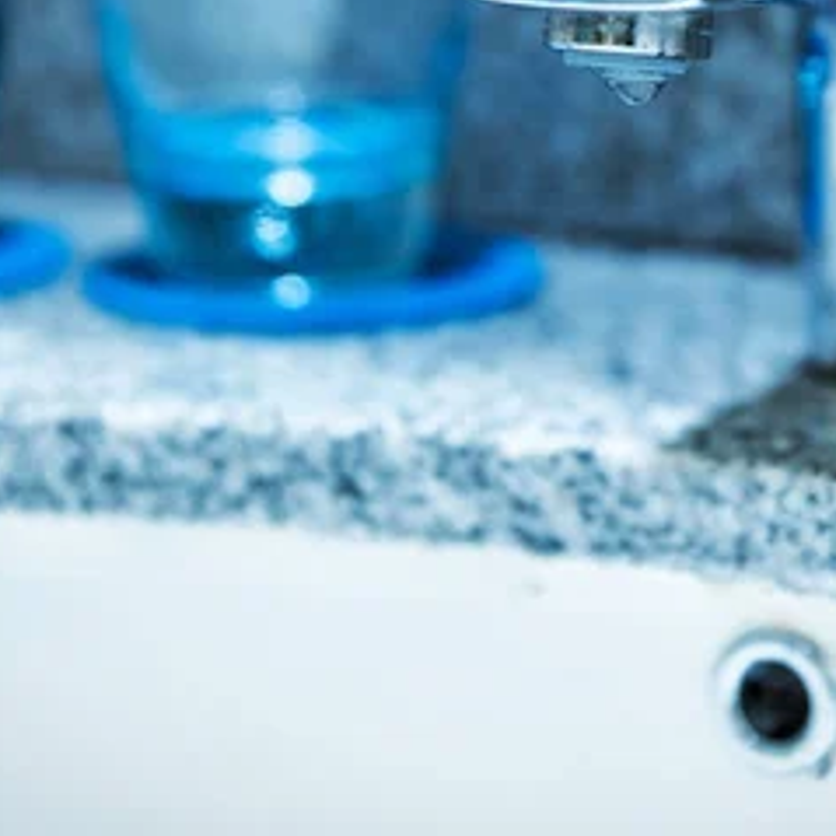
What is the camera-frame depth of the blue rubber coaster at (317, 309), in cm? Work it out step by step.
Edges: (88, 301), (544, 272)
True size across the view ≈ 11.7 cm
Apparent size = √((544 - 88)² + (301 - 272)²) = 457 px
Focal length ≈ 2300 px
Depth = focal length · true size / apparent size = 2300 · 11.7 / 457 = 58.9 cm
